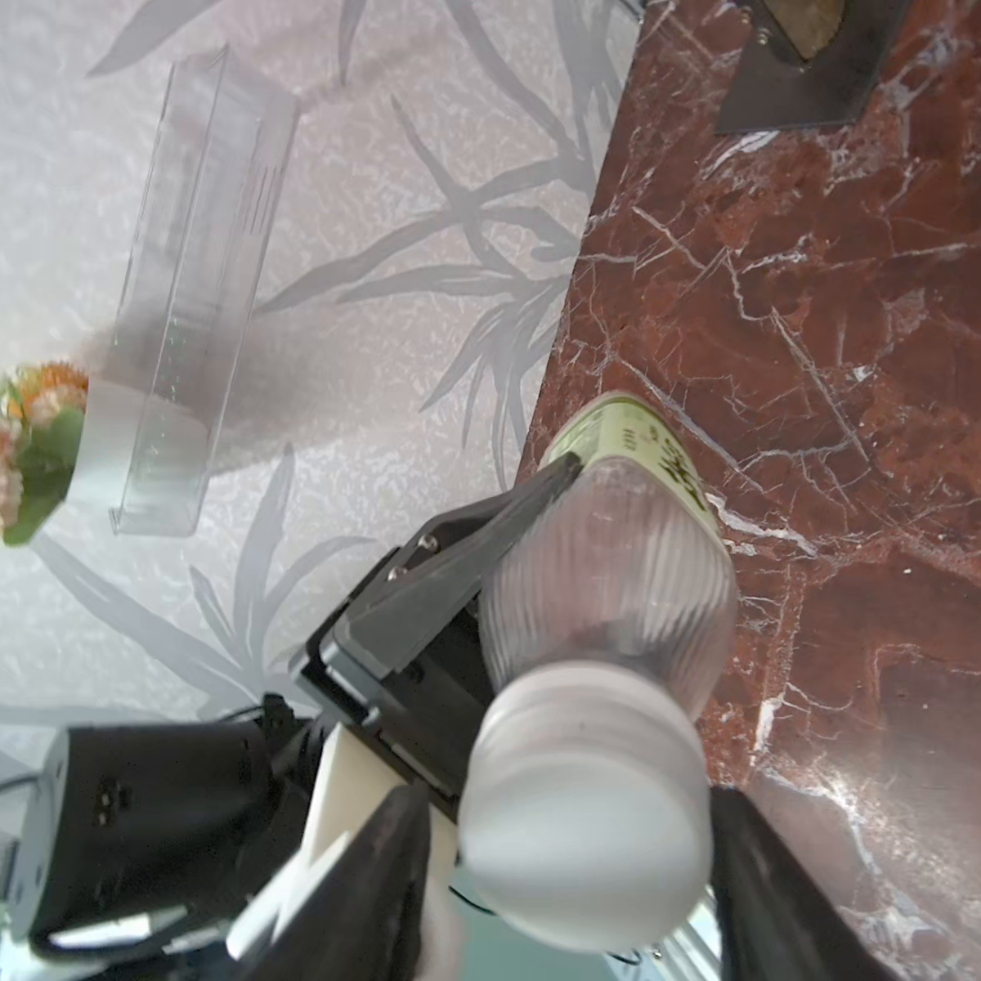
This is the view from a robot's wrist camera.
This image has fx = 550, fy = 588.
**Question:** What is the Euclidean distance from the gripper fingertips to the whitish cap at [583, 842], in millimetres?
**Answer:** 18 millimeters.

